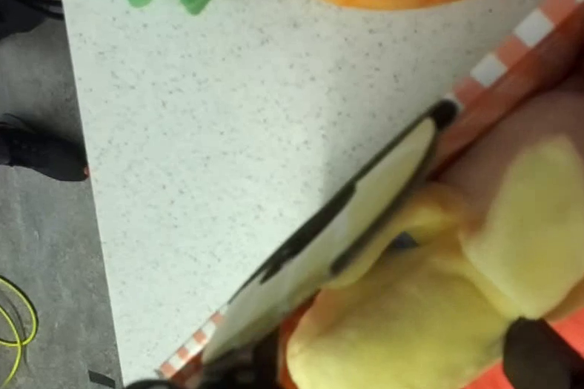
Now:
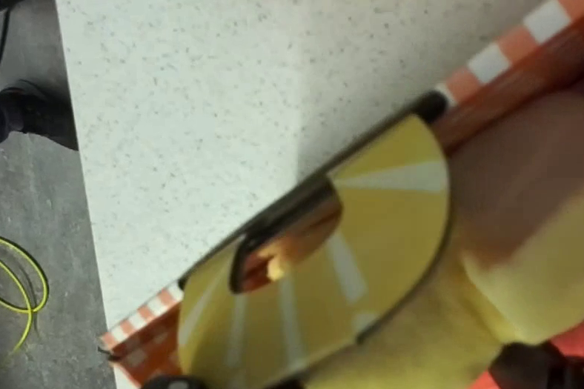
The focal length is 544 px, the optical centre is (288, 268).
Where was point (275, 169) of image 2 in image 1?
[279, 181]
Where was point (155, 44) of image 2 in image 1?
[163, 69]
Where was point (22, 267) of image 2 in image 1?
[10, 300]
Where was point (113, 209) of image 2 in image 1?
[123, 227]
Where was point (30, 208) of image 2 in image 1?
[18, 241]
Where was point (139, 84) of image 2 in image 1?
[148, 108]
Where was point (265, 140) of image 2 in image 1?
[270, 154]
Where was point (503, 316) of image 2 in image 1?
[508, 296]
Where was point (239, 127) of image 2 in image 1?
[245, 144]
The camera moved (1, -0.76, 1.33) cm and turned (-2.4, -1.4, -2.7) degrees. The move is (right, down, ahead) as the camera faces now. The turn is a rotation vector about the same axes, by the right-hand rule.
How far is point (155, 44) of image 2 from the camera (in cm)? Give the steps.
Same point in image 1: (163, 69)
Lens distortion: small
With the camera's turn undone = (163, 69) rotated by (2.4, 1.4, 2.7) degrees = (185, 38)
Disparity in x = 185 - 155 = 30 px
Pixels from centre = 185 - 288 = -103 px
Depth = (focal length * move right - pixels from centre * move ahead) / disparity = (544 * 1 - (-103) * 1.33) / 30 = (544 - (-136.99)) / 30 = 680.99 / 30 = 22.7 cm
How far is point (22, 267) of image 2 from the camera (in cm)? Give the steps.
Same point in image 1: (10, 300)
Lens distortion: small
With the camera's turn undone = (10, 300) rotated by (2.4, 1.4, 2.7) degrees = (26, 264)
Disparity in x = 26 - 22 = 4 px, too small to triangulate
Depth by eye ≈ 174.1 cm
